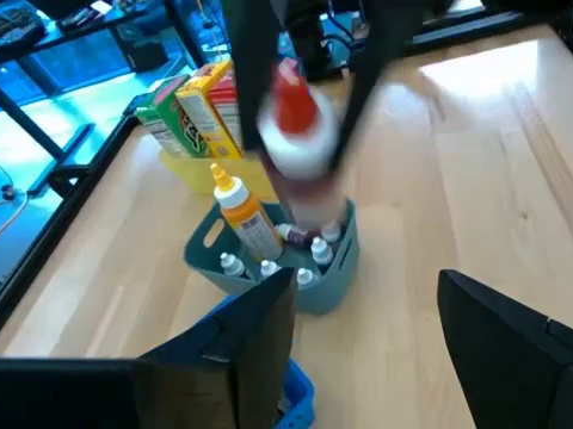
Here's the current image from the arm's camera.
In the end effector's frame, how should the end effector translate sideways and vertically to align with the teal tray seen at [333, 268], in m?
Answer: Move 0.008 metres left and 0.089 metres down.
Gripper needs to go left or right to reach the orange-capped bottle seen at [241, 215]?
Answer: Left, judging by the image.
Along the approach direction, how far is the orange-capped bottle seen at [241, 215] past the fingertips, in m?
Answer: Approx. 0.230 metres.
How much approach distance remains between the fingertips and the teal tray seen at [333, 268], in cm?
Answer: Around 18.3 centimetres to go.
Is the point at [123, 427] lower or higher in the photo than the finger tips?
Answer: The point at [123, 427] is lower in the photo.
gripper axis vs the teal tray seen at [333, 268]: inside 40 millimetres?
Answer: no
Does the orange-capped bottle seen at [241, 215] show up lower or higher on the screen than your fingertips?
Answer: In the picture, the orange-capped bottle seen at [241, 215] appears higher than the fingertips.
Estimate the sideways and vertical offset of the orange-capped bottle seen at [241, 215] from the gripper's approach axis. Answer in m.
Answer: You'd move 0.091 metres left and 0.060 metres down.
